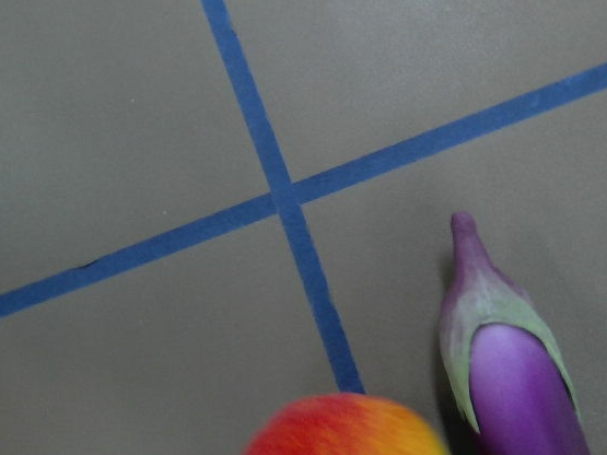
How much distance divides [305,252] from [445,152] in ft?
0.235

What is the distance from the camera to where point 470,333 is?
172 mm

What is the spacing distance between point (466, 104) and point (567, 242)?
6.8 cm

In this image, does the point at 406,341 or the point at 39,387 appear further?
the point at 39,387

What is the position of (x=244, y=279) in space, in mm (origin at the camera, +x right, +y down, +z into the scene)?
(-25, 22, 217)

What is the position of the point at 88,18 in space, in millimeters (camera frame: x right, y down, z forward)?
(-102, -100, 240)

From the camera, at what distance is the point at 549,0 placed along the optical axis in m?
0.205

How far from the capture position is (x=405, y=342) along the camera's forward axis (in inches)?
8.04

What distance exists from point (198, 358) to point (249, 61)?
132mm

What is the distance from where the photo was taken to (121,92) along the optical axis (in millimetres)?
234

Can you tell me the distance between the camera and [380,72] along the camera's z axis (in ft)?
0.705

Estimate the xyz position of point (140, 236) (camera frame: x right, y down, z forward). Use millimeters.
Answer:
(-73, 4, 226)

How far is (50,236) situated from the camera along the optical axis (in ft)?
0.766

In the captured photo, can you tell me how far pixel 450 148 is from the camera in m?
0.208

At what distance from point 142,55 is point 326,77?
0.087 m

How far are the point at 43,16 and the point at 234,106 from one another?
0.356 feet

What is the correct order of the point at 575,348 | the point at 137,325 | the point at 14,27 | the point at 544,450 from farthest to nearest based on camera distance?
the point at 14,27 > the point at 137,325 > the point at 575,348 > the point at 544,450

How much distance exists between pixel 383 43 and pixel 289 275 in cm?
10.7

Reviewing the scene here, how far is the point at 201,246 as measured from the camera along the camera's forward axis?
22.2 centimetres

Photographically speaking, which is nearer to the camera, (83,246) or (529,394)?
(529,394)

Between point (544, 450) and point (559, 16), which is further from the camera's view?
point (559, 16)

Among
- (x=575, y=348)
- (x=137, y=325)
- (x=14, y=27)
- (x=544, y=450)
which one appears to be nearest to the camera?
(x=544, y=450)

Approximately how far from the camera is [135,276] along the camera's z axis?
226 mm
